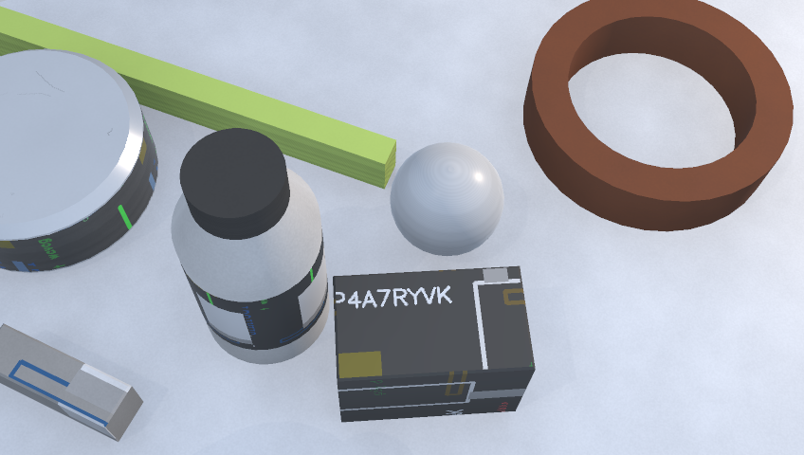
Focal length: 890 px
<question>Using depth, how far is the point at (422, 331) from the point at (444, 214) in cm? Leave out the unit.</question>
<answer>5</answer>
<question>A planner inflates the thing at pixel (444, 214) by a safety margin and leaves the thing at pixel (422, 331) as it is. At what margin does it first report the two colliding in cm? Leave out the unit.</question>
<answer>2</answer>
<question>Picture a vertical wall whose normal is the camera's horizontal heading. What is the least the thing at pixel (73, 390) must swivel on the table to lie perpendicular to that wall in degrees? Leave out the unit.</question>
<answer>68</answer>
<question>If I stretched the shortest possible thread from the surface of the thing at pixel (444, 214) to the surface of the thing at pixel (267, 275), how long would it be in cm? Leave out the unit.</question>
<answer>3</answer>
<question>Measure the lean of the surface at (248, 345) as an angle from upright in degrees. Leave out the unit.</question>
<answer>0</answer>
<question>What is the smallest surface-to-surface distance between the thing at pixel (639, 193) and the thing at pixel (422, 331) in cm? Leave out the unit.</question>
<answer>6</answer>
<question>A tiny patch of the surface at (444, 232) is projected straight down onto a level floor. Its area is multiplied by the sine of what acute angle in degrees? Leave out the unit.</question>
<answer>26</answer>
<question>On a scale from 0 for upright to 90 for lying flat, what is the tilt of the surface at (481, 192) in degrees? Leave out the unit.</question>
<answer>53</answer>
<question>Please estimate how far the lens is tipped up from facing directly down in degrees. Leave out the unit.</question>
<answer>28</answer>
